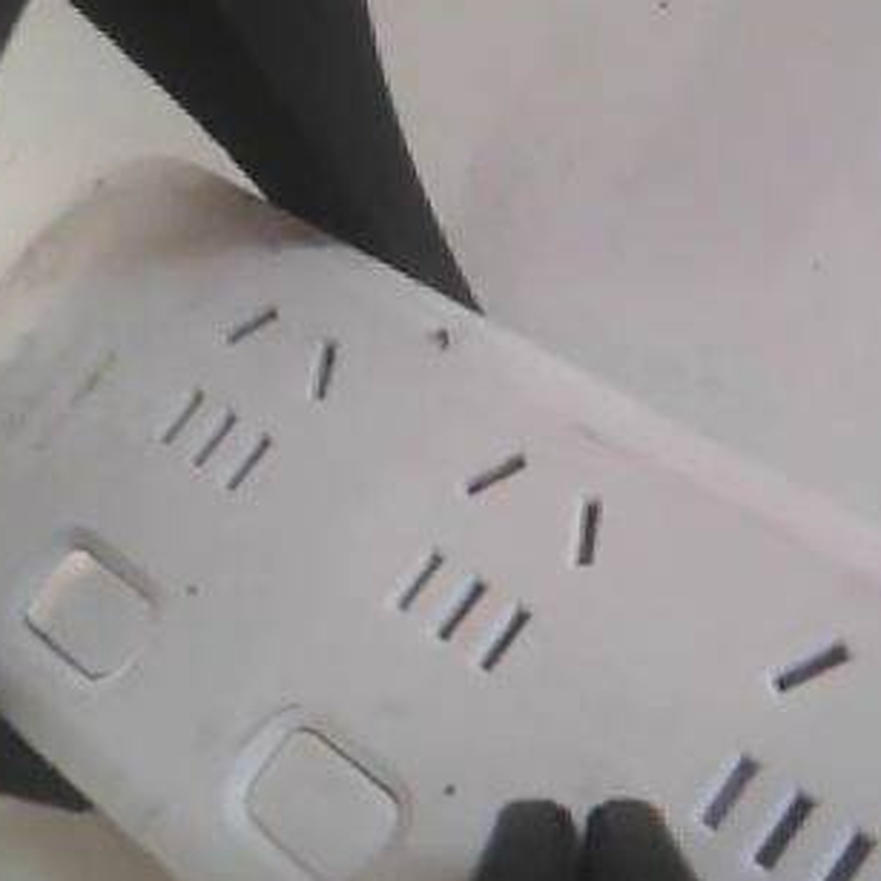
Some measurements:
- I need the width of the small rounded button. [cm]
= 1.0
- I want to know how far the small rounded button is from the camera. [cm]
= 13.0
